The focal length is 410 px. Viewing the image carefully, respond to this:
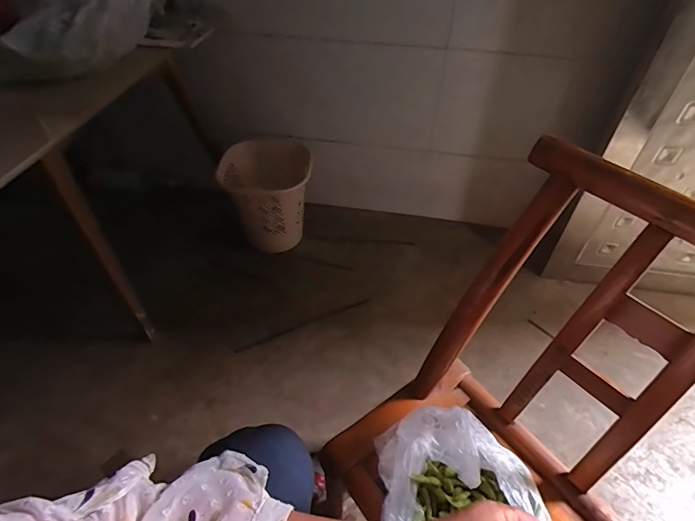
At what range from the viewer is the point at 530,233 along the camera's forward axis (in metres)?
0.502

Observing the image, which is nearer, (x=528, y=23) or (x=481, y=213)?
(x=528, y=23)

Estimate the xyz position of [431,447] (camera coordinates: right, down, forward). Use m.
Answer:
(0.111, 0.248, 0.541)

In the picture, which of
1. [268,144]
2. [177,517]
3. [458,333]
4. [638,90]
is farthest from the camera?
[268,144]

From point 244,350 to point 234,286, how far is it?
0.364m

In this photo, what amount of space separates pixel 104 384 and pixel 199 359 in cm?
25.8

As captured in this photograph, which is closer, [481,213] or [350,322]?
[350,322]

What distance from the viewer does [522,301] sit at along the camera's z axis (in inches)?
46.50

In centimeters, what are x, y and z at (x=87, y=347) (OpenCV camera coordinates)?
(-69.5, 23.2, 109.0)

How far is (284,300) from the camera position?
1.201 m

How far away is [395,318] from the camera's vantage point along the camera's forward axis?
3.657ft

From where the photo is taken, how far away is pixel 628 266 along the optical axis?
45.6cm

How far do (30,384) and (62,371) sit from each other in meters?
0.083

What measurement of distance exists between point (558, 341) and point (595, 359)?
0.708 meters

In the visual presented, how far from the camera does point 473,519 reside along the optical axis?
1.035ft

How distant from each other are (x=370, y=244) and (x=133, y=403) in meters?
0.809

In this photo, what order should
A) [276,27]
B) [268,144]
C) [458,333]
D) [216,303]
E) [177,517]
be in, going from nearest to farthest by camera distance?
1. [177,517]
2. [458,333]
3. [276,27]
4. [268,144]
5. [216,303]

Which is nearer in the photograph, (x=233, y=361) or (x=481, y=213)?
(x=233, y=361)

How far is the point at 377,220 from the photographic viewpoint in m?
1.466

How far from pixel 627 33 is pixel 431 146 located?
0.525 m

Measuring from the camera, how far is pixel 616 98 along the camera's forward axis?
2.956ft

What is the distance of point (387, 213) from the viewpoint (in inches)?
59.74

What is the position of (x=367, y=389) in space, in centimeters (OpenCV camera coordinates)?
(5.0, 31.2, 98.4)
